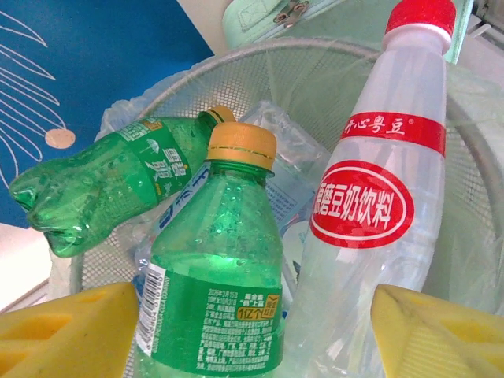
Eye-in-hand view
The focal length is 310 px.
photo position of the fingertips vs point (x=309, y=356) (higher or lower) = higher
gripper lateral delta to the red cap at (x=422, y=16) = right by 7.8cm
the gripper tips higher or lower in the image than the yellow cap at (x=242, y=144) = lower
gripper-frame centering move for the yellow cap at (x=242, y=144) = left by 0.5cm, up by 3.2cm
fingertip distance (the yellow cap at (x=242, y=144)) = 6.0cm
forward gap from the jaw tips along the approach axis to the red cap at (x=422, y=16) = 9.5cm
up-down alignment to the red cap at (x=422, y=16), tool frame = up by 8.0cm
